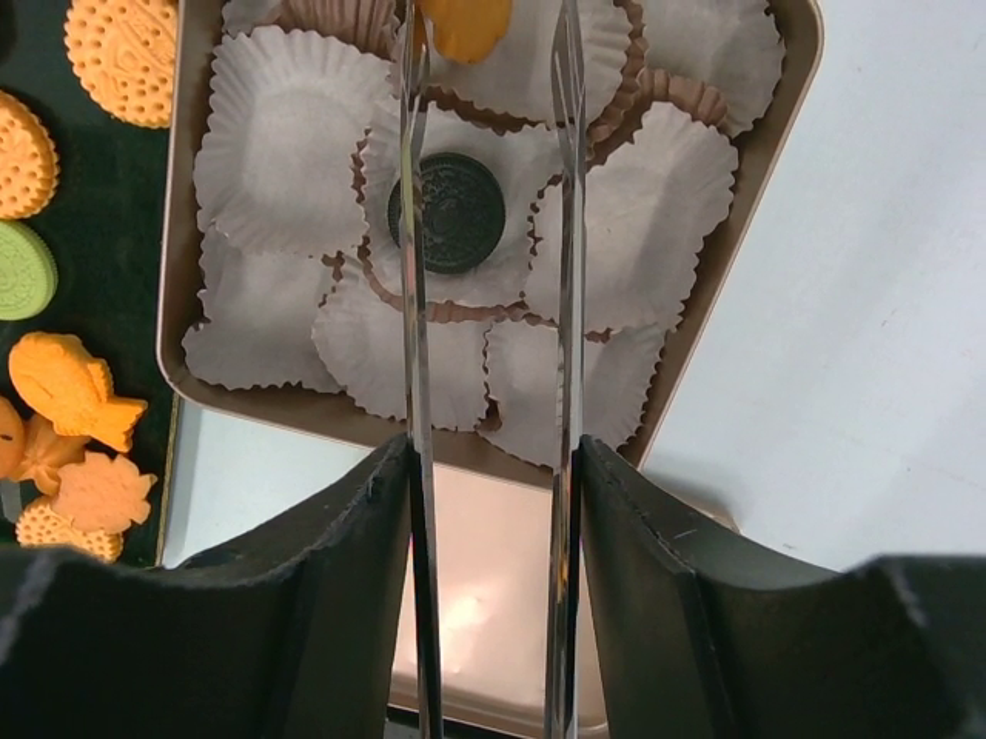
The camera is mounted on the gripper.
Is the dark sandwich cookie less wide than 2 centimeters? No.
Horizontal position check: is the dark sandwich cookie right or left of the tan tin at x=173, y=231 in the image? right
